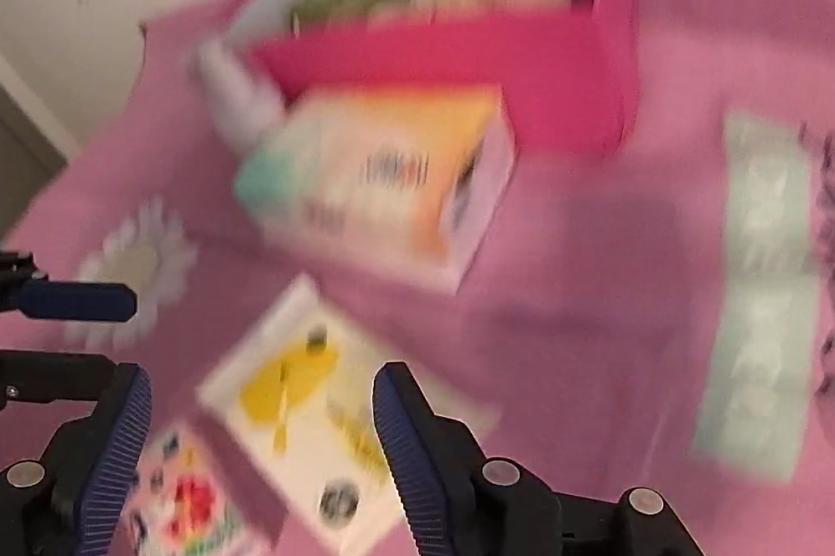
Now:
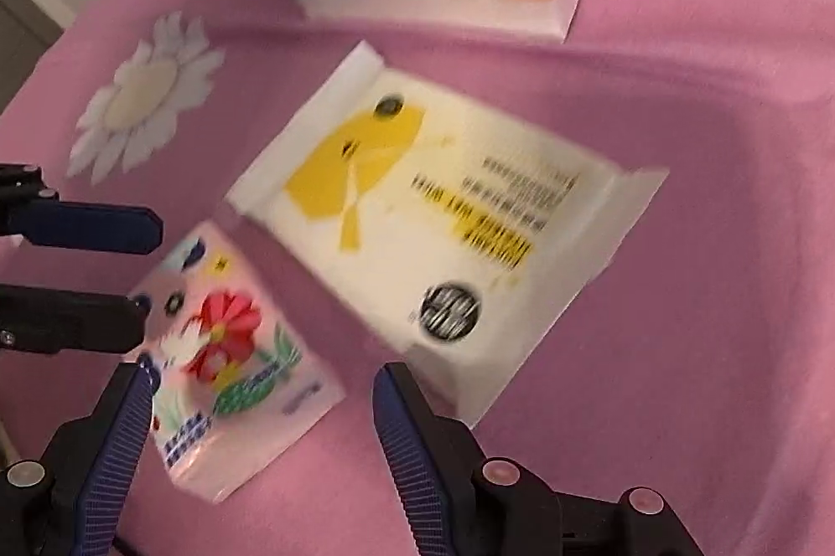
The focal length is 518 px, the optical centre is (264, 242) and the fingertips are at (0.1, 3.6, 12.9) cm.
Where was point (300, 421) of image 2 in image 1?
out of view
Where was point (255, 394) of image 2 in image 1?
[211, 550]
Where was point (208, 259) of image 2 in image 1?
[180, 452]
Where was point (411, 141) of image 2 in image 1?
[328, 375]
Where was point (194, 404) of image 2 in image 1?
[170, 549]
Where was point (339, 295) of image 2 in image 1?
[269, 482]
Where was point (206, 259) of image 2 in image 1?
[179, 451]
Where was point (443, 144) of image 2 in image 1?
[349, 380]
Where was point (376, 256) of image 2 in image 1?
[296, 458]
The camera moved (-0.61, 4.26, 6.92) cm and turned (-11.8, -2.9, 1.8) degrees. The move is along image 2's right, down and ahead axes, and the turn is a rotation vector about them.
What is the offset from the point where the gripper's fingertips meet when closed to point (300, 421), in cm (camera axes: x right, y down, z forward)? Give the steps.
Same point in image 1: out of view, so can't triangulate
Estimated depth ≈ 12.9 cm
Right of the camera ≈ 0.9 cm
Down from the camera ≈ 4.7 cm
From the fingertips = (right, down, depth) - fingertips = (0.9, 4.7, 12.9) - (0.1, 3.6, 12.9) = (0.8, 1.1, 0.0) cm
Between the fingers? yes
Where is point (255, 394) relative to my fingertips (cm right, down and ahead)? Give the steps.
Same point in image 1: (211, 550)
Lens distortion: too large to triangulate
Estimated depth ≈ 12.4 cm
Right of the camera ≈ -0.2 cm
Down from the camera ≈ 3.8 cm
From the fingertips = (right, down, depth) - fingertips = (-0.2, 3.8, 12.4) - (0.1, 3.6, 12.9) = (-0.3, 0.2, -0.5) cm
Between the fingers? yes
